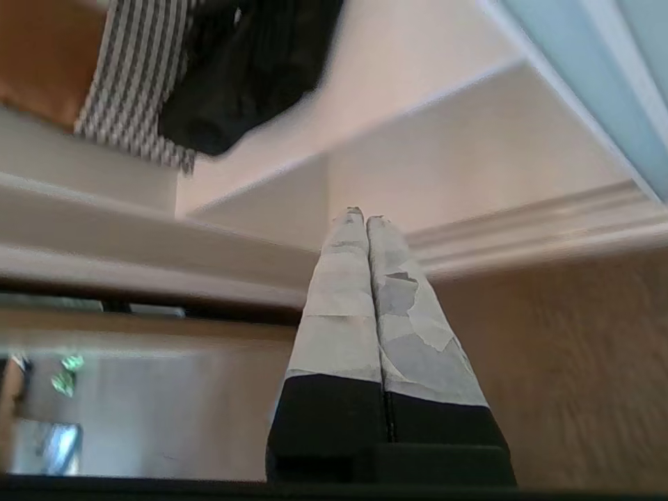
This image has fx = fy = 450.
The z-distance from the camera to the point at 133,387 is 81 in.
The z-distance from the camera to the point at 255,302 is 48 in.
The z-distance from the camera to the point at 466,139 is 40 in.
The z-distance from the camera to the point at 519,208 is 36 in.
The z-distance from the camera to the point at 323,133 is 25 in.
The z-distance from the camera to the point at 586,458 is 32 in.
